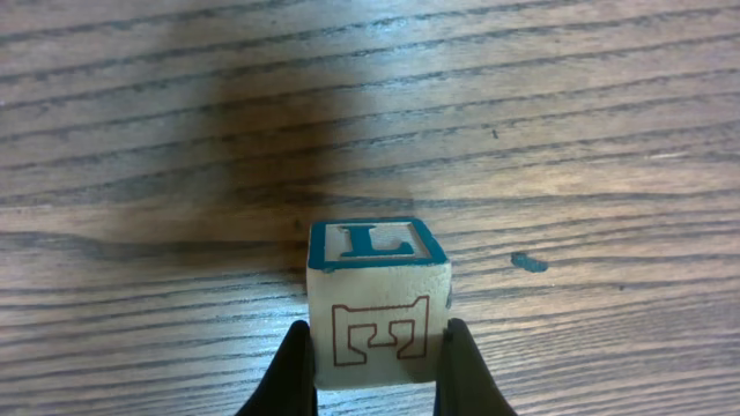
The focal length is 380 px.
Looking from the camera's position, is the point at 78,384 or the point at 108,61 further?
the point at 78,384

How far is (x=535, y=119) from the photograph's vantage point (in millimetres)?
104

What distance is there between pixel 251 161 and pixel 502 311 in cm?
9.0

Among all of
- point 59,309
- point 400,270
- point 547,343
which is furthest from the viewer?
point 547,343

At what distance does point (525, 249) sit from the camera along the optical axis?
0.116 meters

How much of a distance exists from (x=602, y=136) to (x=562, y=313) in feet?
0.195

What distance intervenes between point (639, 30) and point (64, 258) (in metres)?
0.163

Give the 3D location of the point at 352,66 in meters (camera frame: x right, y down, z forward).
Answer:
(-0.005, -0.035, 0.092)

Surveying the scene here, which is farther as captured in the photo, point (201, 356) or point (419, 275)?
point (201, 356)

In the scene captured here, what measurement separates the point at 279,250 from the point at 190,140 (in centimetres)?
3.6

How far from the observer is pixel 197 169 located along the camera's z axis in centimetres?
9.3

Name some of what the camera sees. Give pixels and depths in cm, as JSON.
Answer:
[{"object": "pale-wood block", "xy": [376, 283], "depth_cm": 7.4}]

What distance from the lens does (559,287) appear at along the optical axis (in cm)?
12.3

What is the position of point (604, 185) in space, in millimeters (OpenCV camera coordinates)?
(72, -7, 114)

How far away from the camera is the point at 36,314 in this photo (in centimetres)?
9.7

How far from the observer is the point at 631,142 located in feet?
0.366

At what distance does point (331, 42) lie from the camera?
0.294 feet

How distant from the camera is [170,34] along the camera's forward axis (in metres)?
0.083
